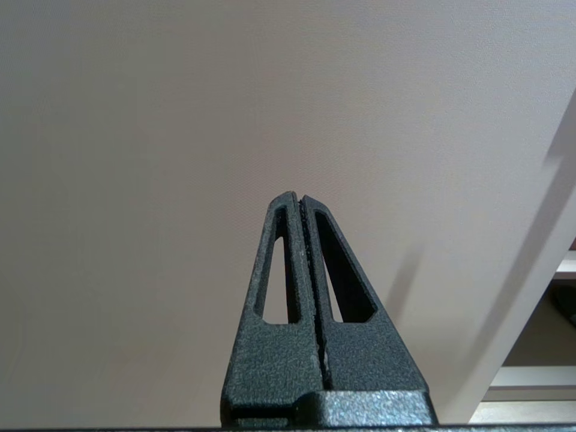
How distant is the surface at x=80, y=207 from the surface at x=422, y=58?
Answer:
16.0 in
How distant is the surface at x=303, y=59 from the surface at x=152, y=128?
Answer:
6.6 in
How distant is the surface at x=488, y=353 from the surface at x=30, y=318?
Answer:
28.8 in
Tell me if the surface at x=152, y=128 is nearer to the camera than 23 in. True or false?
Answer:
true
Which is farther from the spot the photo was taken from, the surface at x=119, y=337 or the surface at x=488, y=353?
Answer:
the surface at x=488, y=353
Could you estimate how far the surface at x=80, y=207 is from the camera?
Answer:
17.5 in
